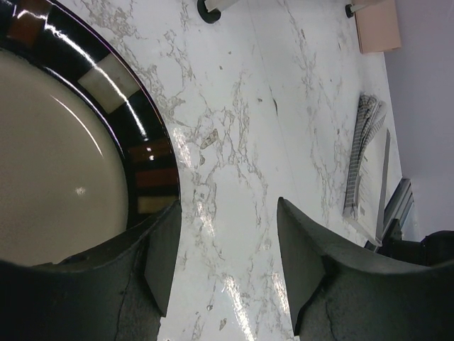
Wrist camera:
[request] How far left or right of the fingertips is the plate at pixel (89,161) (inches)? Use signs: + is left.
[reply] 3.3
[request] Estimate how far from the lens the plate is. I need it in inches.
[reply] 6.5
